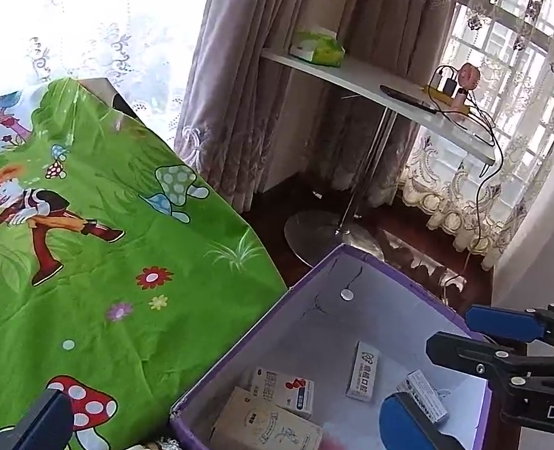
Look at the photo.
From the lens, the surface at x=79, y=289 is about 0.3 m away.
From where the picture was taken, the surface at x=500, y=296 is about 1.3 m away.
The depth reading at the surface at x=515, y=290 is 1.2 m.
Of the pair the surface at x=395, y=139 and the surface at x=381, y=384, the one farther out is the surface at x=395, y=139.
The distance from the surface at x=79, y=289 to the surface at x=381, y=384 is 0.4 m.
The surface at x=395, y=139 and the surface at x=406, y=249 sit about 0.5 m from each other.
